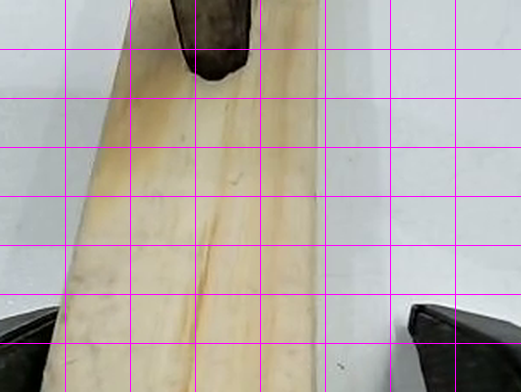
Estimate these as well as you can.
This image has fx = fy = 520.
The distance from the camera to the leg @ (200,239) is 0.084 m.
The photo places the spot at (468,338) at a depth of 0.078 m.
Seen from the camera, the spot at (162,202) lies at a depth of 0.088 m.
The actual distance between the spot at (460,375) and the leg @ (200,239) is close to 0.046 m.
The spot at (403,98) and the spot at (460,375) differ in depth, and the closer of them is the spot at (460,375).
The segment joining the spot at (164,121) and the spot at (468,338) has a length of 0.062 m.
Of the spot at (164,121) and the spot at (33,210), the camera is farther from the spot at (33,210).
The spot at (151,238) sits 0.084 m from the camera.
